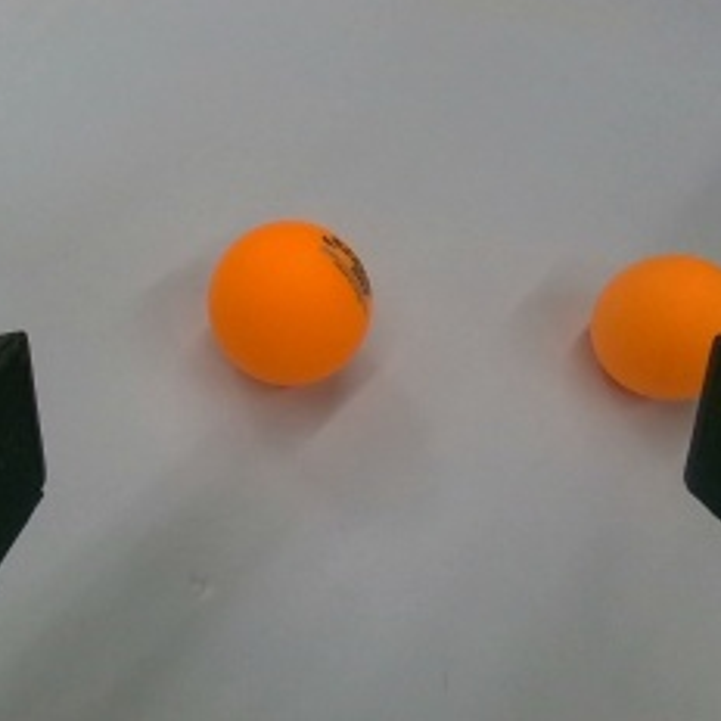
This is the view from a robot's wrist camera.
[INFO] the orange ball located at (290, 281) width: 3.7 cm
